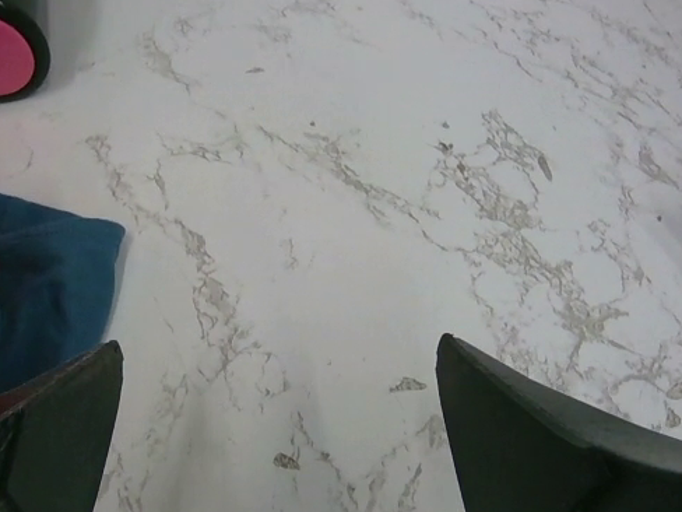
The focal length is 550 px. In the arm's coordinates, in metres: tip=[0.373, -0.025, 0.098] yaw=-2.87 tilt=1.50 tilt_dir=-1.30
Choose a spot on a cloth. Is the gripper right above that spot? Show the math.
Cloth: pixel (55, 283)
Going straight down, the gripper lands at: (281, 459)
Gap right in the image ≈ -0.098 m
Gap up in the image ≈ 0.068 m
Image right, in the arm's axes = (cos(yaw), sin(yaw)) = (cos(-2.87), sin(-2.87)) = (-0.963, -0.268)
Image up, in the arm's axes = (-sin(yaw), cos(yaw)) = (0.268, -0.963)
Move = gap right × image right + gap up × image up = -0.098 × (-0.963, -0.268) + 0.068 × (0.268, -0.963) = (0.113, -0.039) m
New position = tip + move = (0.373, -0.025) + (0.113, -0.039) = (0.486, -0.064) m
Distance to move = √(0.113² + (-0.039)²) = 0.120 m
Lined up (within 0.02 m)? 0.120 ≥ 0.02, so no
